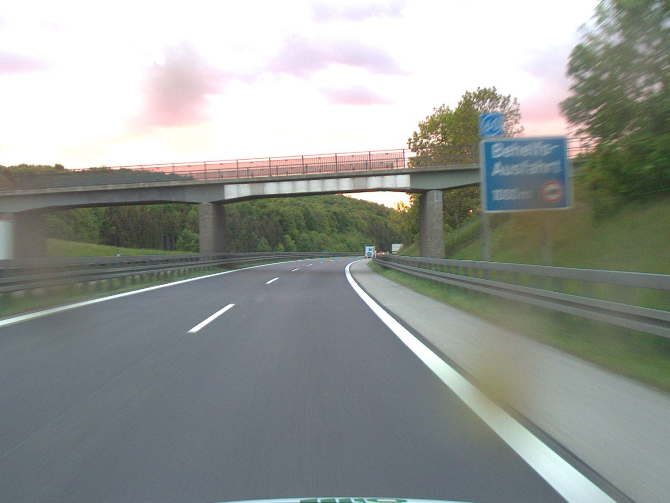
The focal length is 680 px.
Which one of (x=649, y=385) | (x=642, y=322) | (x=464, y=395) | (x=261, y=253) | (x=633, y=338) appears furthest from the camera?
(x=261, y=253)

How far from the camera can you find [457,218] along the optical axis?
67.3 metres

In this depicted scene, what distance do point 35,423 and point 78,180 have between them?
145ft

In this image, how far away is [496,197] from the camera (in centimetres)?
1929

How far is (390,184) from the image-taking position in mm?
45178

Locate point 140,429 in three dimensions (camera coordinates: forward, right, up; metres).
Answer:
(5.73, -1.65, -1.44)

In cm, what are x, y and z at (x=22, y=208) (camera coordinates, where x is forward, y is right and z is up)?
(4769, -2230, 292)

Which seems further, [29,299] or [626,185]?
[626,185]

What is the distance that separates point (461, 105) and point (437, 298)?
152ft

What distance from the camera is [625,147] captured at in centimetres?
2619

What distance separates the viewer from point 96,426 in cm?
583

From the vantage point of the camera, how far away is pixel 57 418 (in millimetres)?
6023

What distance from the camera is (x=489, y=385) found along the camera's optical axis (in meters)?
7.83

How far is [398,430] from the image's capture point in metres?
5.88

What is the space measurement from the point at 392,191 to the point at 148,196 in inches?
683

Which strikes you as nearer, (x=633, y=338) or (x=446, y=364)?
(x=446, y=364)

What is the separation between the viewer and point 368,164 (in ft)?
148

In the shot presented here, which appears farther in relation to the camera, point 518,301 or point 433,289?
point 433,289

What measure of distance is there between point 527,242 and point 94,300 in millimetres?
19774

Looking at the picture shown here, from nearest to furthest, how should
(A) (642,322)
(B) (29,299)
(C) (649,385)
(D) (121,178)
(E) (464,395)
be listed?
1. (E) (464,395)
2. (C) (649,385)
3. (A) (642,322)
4. (B) (29,299)
5. (D) (121,178)

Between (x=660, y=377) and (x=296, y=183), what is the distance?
1528 inches

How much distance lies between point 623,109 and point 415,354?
1813cm

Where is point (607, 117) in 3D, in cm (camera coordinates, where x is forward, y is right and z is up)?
(2446, 977, 457)
